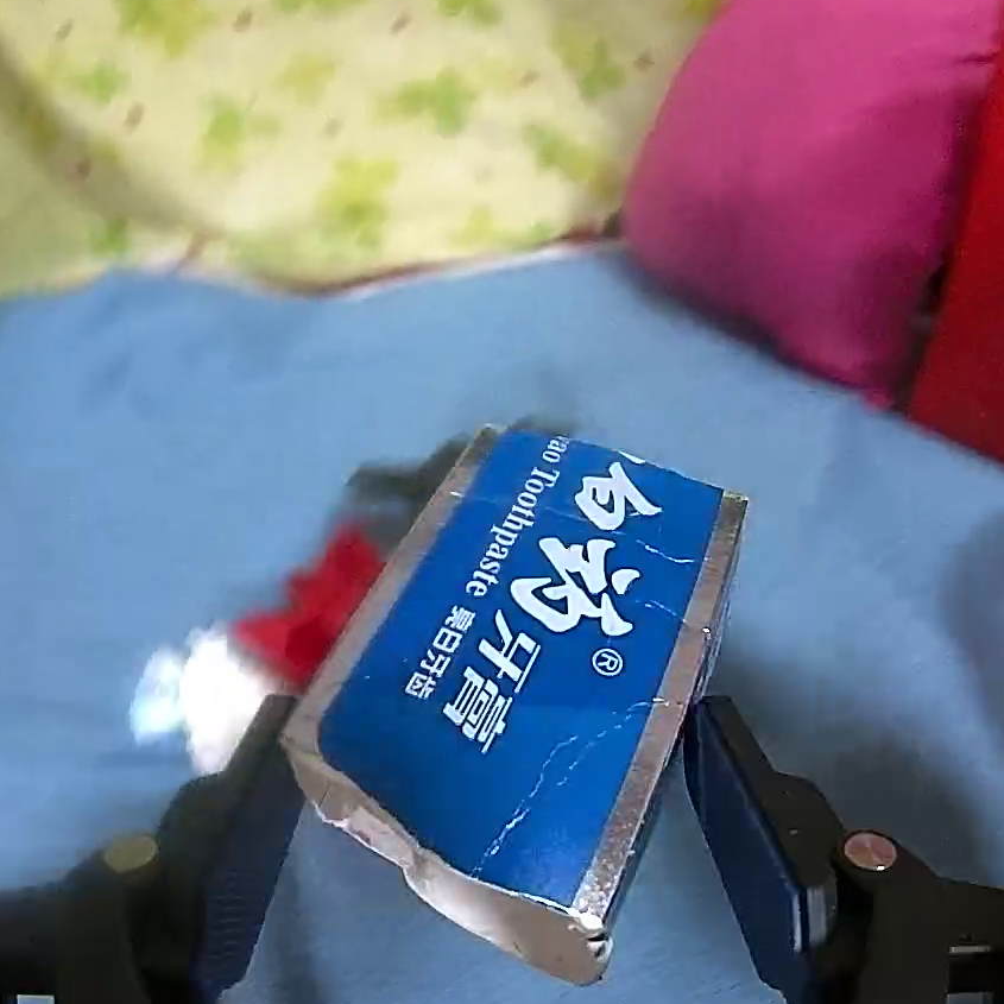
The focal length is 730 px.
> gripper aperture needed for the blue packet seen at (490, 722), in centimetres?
5.7
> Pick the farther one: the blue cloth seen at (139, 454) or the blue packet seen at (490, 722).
blue cloth
